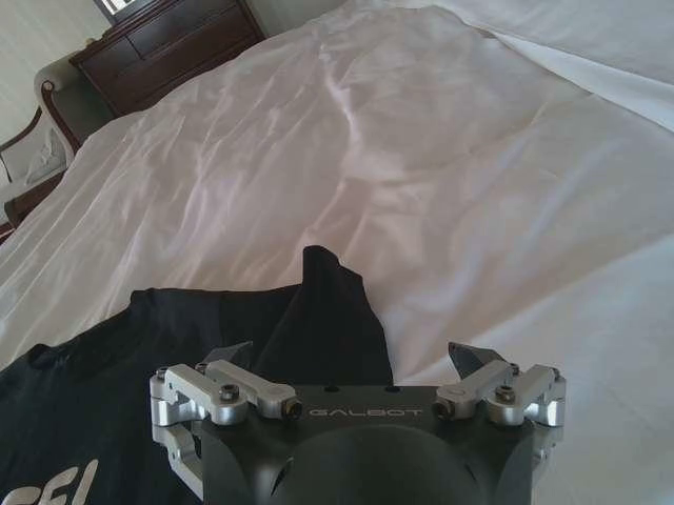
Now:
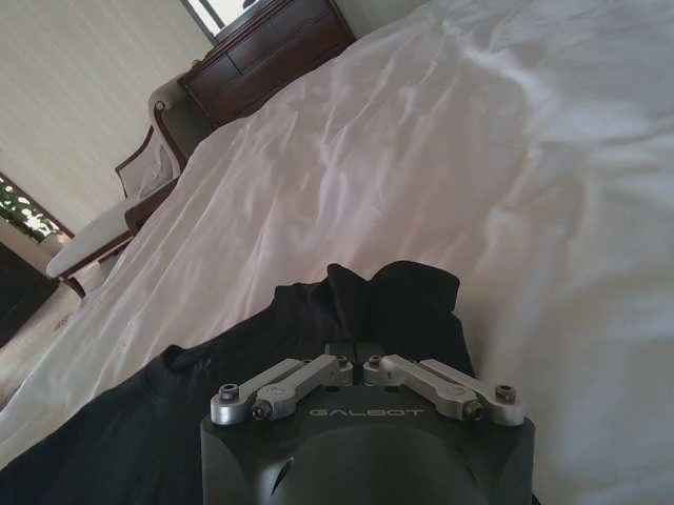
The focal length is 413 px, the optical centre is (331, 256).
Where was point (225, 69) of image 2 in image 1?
[125, 52]
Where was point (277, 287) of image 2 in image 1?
[133, 292]
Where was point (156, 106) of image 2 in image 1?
[44, 86]
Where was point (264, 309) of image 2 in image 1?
[121, 311]
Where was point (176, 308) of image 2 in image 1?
[46, 309]
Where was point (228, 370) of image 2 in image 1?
[82, 364]
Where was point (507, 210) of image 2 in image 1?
[310, 233]
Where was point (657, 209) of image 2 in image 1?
[388, 240]
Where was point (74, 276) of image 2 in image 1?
out of view
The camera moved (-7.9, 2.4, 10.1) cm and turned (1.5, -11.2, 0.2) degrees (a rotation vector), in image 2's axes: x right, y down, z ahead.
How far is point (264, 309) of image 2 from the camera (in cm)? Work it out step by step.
In image 1: (121, 311)
Lens distortion: small
With the camera's turn undone = (121, 311) rotated by (-1.5, 11.2, -0.2) degrees = (214, 318)
Parallax in x = 214 - 264 = -50 px
Pixels from centre = 214 - 331 = -117 px
Depth = (focal length × move right - pixels from centre × move ahead) / parallax = (413 × (-7.9) - (-117) × 10.1) / (-50) = (-3262.7 - (-1181.7)) / (-50) = -2081 / (-50) = 41.6 cm
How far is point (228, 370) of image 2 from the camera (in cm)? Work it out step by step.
In image 1: (82, 364)
Lens distortion: small
With the camera's turn undone = (82, 364) rotated by (-1.5, 11.2, -0.2) degrees = (181, 366)
Parallax in x = 181 - 228 = -47 px
Pixels from centre = 181 - 331 = -150 px
Depth = (focal length × move right - pixels from centre × move ahead) / parallax = (413 × (-7.9) - (-150) × 10.1) / (-47) = (-3262.7 - (-1515)) / (-47) = -1747.7 / (-47) = 37.2 cm
